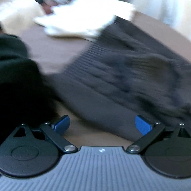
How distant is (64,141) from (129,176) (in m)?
0.051

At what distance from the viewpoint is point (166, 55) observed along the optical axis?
0.951 feet

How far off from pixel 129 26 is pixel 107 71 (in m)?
0.216

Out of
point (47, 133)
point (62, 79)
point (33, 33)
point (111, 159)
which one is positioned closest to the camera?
point (111, 159)

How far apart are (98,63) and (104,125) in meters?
0.137

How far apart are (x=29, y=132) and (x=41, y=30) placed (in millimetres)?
380

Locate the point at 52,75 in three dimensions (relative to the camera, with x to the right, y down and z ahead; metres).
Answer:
(-0.094, -0.043, 0.224)

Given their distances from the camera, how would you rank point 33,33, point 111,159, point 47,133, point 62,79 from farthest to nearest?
point 33,33 → point 62,79 → point 47,133 → point 111,159

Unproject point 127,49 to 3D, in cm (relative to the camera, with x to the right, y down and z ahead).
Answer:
(8.9, -13.0, 28.3)

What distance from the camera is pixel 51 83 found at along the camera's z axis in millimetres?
213

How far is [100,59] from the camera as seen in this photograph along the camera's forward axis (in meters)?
0.252

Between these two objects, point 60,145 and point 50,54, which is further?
point 50,54

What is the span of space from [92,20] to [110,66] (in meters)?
0.202

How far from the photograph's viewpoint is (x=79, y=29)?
281 millimetres

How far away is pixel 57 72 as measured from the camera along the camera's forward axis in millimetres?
229

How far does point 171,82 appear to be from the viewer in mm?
229

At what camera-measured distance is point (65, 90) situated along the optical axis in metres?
0.209

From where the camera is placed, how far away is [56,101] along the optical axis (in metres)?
0.208

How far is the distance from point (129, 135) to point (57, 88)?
0.161 metres

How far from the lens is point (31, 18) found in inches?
12.61

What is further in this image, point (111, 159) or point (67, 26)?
point (67, 26)

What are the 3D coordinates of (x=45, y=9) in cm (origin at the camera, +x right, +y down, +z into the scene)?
(-22.6, -37.3, 33.8)
